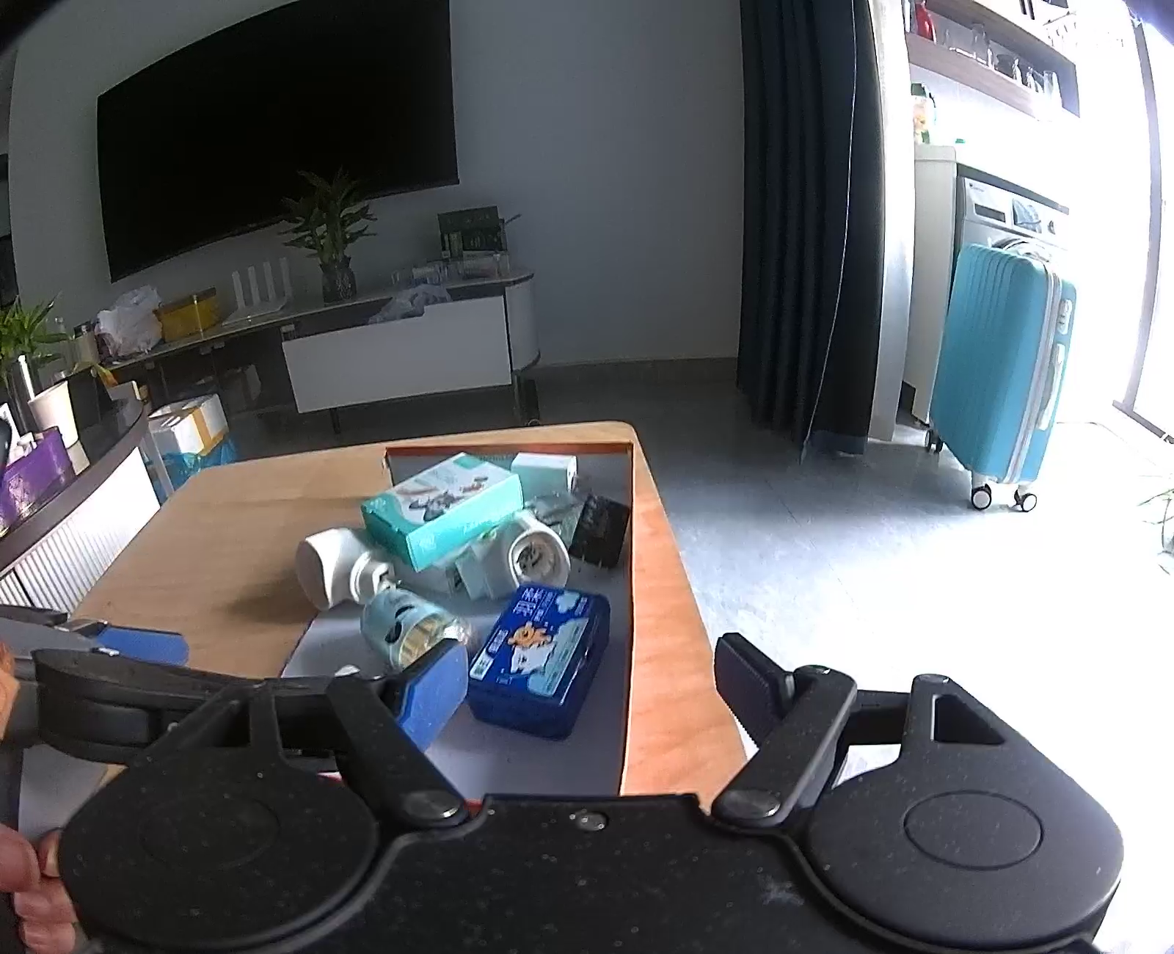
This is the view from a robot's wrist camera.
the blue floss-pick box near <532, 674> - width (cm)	5.9
